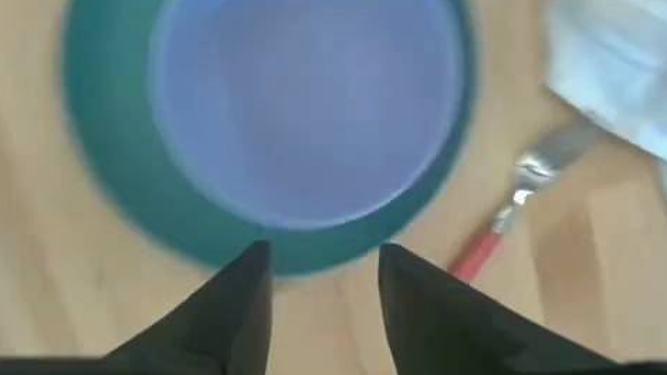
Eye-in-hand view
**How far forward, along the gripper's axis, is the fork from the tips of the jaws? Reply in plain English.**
About 22.1 centimetres.

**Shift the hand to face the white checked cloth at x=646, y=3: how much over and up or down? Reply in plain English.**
Shift 20.8 centimetres to the right and 6.7 centimetres up.

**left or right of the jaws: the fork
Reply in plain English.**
The fork? right.

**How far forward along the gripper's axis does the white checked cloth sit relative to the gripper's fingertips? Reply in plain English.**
About 20.6 centimetres, forward only.

